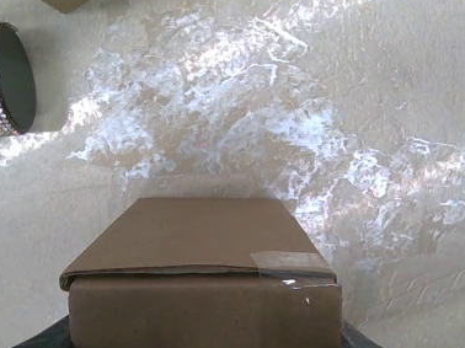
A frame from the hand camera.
Input: How far apart are the jaw tips and the cardboard box at (x=207, y=301)? Give it in cm. Number only.
Output: 4.6
